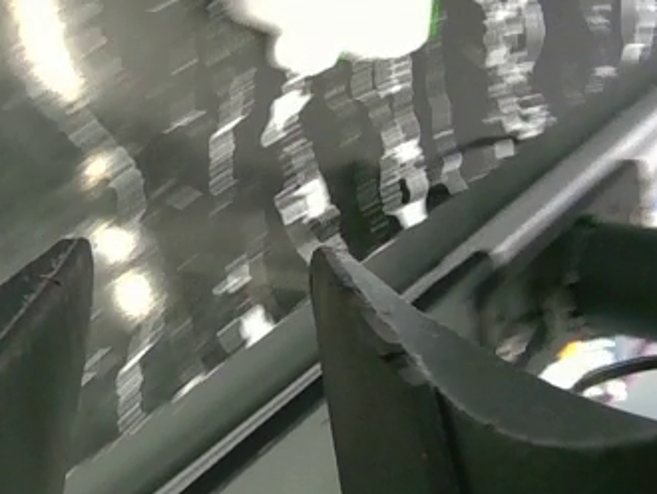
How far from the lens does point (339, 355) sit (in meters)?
0.124

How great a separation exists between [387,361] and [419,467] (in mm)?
16

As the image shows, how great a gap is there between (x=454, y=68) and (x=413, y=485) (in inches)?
12.57

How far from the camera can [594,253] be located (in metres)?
0.450

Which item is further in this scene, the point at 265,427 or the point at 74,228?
the point at 265,427

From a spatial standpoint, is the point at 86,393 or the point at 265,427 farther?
the point at 265,427

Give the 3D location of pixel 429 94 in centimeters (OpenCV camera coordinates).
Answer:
(4.6, -7.1, 36.6)

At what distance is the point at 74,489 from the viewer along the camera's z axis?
248mm

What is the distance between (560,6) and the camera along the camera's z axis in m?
0.451

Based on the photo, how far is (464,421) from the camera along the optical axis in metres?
0.073

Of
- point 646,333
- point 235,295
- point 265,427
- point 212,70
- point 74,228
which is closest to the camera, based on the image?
point 74,228

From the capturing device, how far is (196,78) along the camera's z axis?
26.3cm

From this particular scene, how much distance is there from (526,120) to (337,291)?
0.336m

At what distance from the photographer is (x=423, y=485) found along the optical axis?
0.267 feet

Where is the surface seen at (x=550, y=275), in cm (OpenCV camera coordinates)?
(12.0, 1.5, 45.1)

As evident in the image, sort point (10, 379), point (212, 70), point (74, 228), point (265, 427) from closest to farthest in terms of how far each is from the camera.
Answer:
point (10, 379), point (74, 228), point (212, 70), point (265, 427)

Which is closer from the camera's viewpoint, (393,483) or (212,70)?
(393,483)

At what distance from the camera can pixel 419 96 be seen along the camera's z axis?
360 millimetres

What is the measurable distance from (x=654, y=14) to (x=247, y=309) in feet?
1.312

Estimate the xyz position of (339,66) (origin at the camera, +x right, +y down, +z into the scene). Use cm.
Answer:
(0.4, -7.4, 31.8)

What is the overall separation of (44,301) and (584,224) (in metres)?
0.408

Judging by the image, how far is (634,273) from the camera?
433 mm

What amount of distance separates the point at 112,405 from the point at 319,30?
149mm
